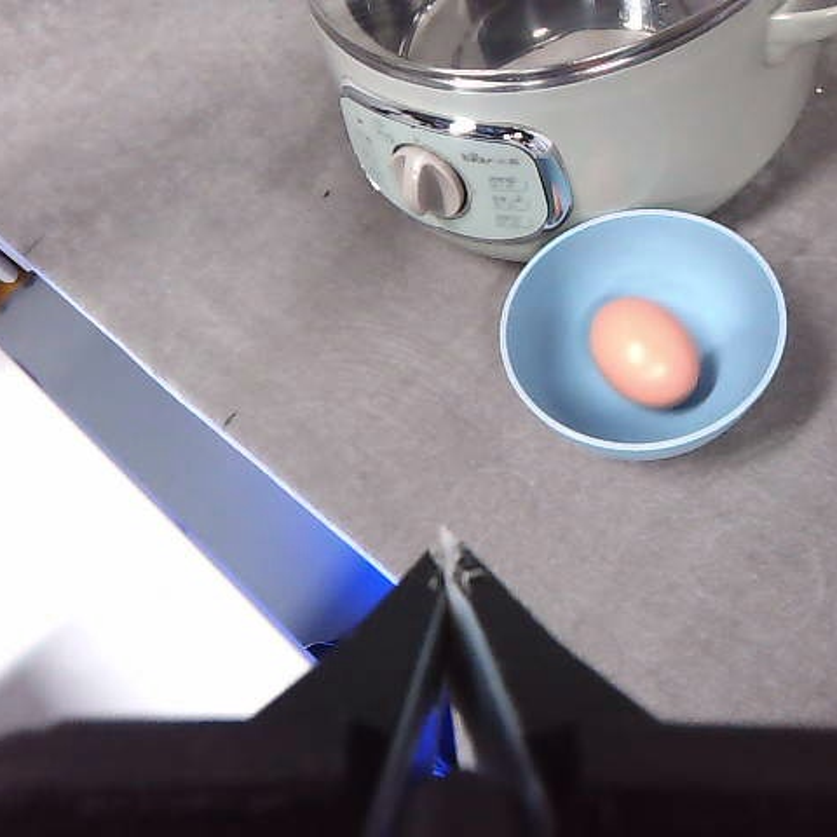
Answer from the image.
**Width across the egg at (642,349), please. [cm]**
5.7 centimeters

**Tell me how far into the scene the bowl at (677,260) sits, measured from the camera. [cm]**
37.1 centimeters

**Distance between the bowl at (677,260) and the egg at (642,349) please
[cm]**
5.2 centimeters

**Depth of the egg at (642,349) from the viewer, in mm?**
352 millimeters

